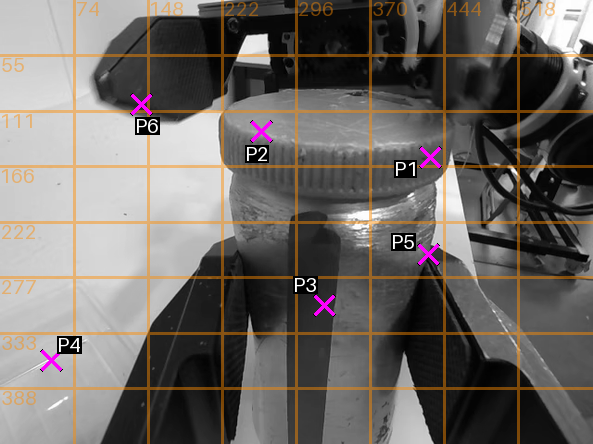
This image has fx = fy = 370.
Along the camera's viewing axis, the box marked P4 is 24 cm out.
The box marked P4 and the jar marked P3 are 25 cm apart.
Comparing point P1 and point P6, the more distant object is point P6.
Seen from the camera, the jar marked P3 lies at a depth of 7 cm.
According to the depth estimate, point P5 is 8 cm from the camera.
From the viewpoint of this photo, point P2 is 6 cm away.
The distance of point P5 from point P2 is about 4 cm.
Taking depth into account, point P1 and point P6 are 7 cm apart.
